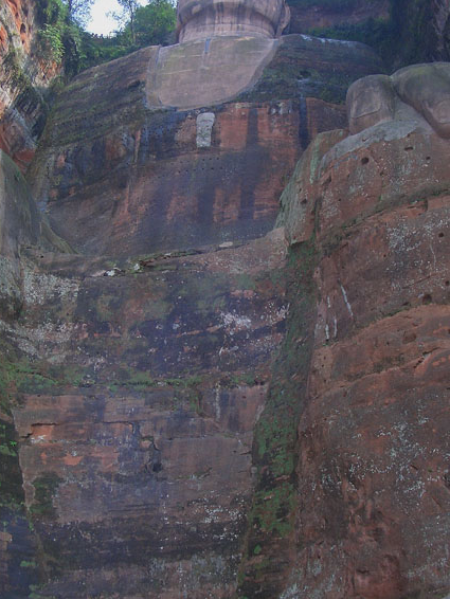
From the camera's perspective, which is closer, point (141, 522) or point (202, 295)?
point (141, 522)

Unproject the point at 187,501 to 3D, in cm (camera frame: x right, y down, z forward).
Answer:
(-36, 198, 956)

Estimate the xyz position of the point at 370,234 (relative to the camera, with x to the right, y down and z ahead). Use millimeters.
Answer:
(1434, -644, 9629)

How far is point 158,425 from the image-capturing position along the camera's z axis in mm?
10146

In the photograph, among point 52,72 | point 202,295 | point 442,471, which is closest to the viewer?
point 442,471

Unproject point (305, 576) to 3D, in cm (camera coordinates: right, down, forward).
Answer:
(69, 239, 843)

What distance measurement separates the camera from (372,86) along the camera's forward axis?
35.9 feet

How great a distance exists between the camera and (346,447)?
8495 millimetres

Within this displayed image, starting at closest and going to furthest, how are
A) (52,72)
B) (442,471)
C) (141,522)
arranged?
(442,471) < (141,522) < (52,72)

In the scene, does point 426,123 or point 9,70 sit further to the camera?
point 9,70

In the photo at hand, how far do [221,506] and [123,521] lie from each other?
3.19ft

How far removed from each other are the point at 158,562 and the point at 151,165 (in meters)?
7.46

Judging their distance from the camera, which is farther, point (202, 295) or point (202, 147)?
point (202, 147)

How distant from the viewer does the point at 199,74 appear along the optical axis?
16.5m

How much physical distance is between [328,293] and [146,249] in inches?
168

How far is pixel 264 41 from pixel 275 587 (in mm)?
11220

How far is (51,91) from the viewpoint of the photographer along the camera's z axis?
19404 mm

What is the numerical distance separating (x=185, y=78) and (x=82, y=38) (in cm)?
611

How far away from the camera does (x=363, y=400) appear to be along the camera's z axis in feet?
28.2

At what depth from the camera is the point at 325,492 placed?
8.60 metres

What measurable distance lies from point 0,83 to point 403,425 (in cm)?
1192

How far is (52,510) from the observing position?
31.4 ft

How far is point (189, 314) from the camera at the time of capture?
11.2 meters
